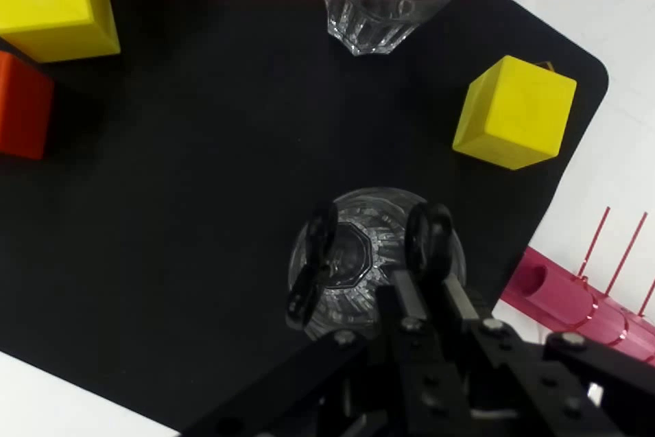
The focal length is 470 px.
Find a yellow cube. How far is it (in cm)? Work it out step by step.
Location: (520, 95)
Edges: (466, 99), (564, 128)
Size in the image = √((564 − 466)² + (128 − 99)²) = 102 px
Real size ≈ 6.5 cm
Distance from the camera = focal length × real size ÷ size in the image = 470 × 6.5 ÷ 102 = 30.0 cm
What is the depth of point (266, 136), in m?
0.31
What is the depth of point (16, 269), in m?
0.29
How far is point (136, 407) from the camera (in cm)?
31.0
